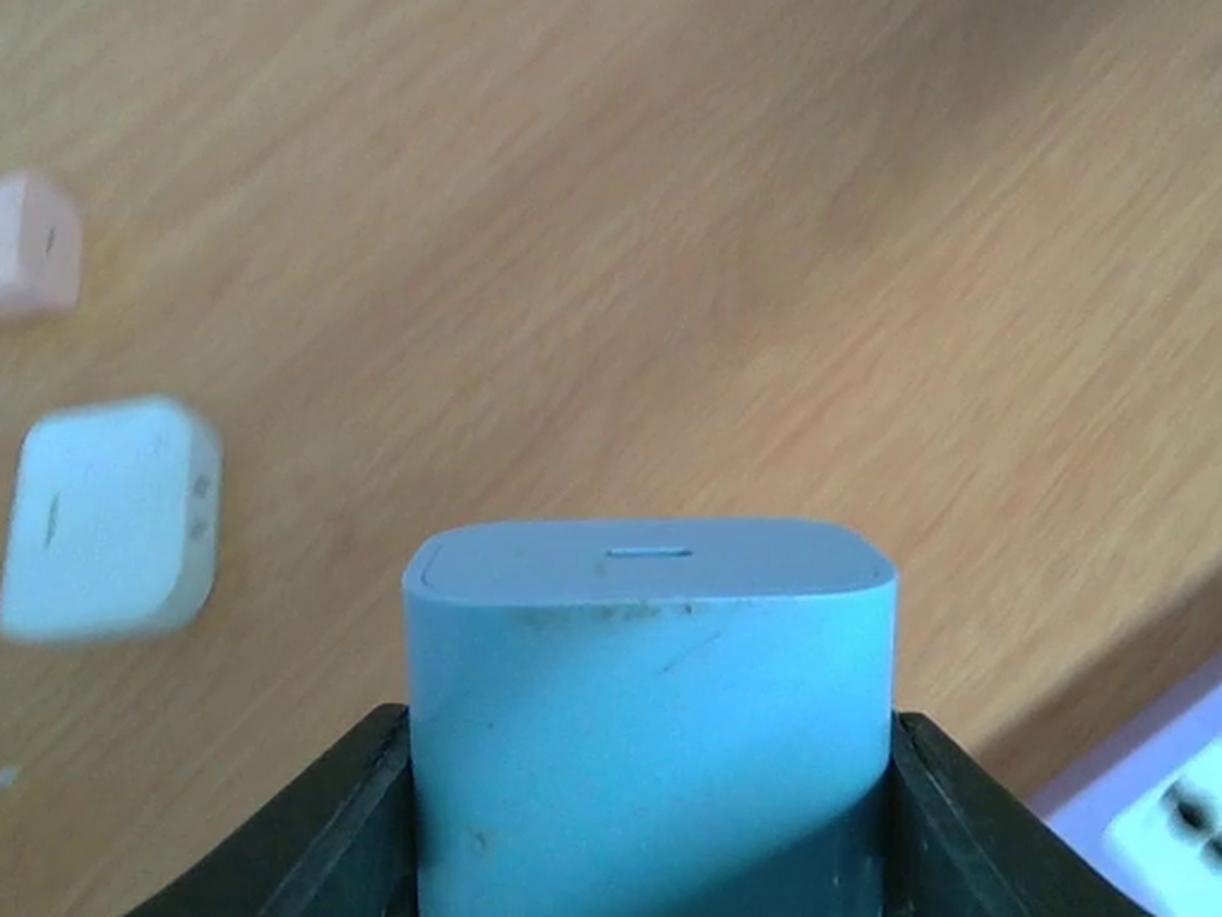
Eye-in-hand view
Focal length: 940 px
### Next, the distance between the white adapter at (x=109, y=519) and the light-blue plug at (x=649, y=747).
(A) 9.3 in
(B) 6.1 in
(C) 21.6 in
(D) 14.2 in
A

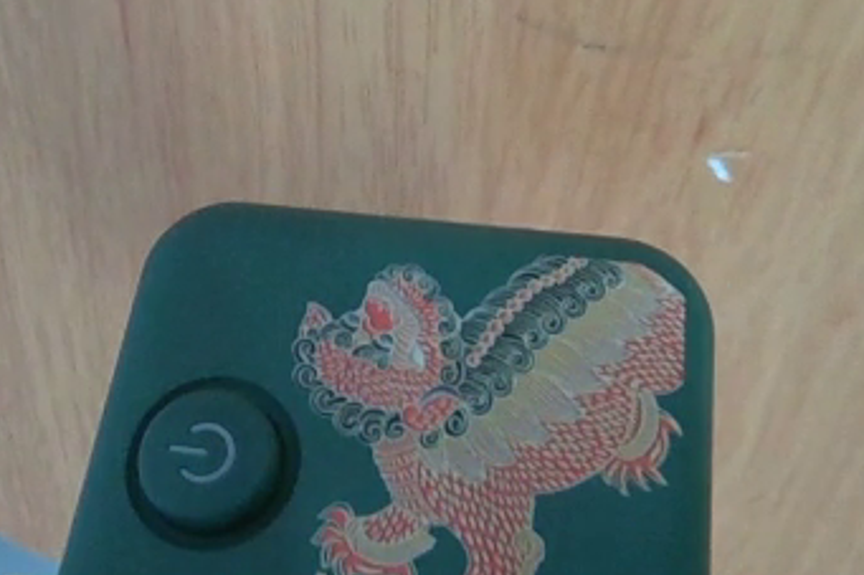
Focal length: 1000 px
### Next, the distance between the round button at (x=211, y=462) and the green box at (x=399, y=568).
0.7 in

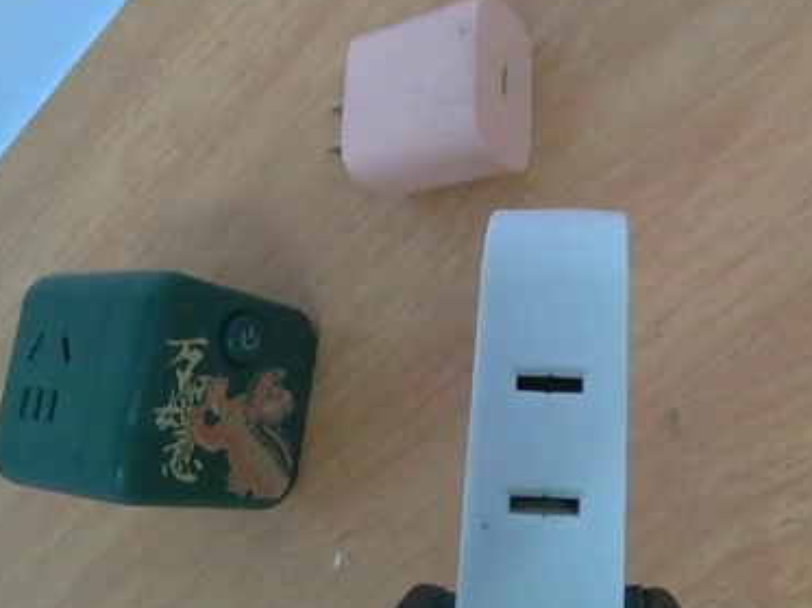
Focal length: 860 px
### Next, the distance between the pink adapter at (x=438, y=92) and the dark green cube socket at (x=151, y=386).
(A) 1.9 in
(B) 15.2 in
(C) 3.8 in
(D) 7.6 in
C

